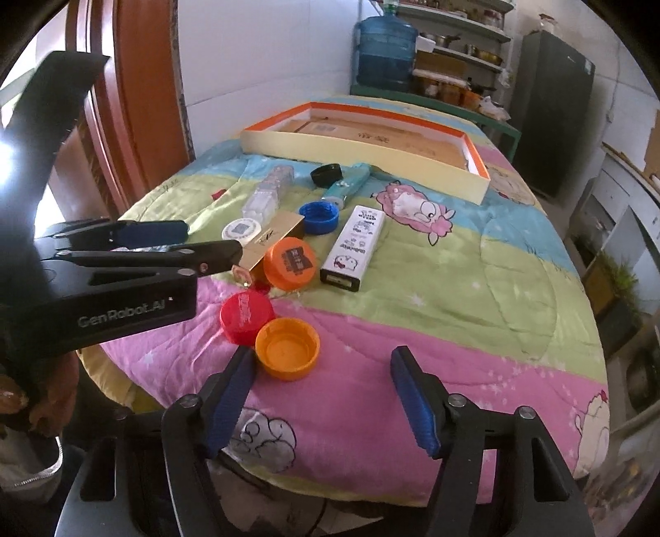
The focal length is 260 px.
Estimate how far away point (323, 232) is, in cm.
18.3
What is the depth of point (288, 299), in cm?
14.8
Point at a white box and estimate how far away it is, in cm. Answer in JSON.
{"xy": [345, 267], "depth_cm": 15.0}
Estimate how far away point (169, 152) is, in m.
0.26
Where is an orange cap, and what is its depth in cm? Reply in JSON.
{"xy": [287, 345], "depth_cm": 12.3}
